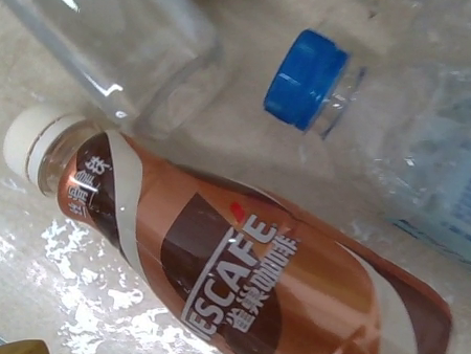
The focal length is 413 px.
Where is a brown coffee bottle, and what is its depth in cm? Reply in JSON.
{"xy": [270, 310], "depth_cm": 12.1}
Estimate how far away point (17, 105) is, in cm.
17.2
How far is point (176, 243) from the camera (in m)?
0.13
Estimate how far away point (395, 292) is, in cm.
12.6
